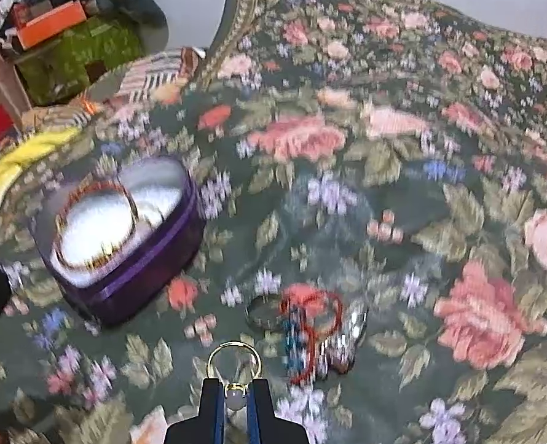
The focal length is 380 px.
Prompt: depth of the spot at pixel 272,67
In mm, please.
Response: That's 548 mm.

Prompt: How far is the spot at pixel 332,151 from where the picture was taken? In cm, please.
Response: Maybe 23.4 cm.

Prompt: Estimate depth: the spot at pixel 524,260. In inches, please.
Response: It's 6.7 in away.

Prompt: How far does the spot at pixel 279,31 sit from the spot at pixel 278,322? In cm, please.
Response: I'd say 56.6 cm.

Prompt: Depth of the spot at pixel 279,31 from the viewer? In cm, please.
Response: About 59.7 cm.

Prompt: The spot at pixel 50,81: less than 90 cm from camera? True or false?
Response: False

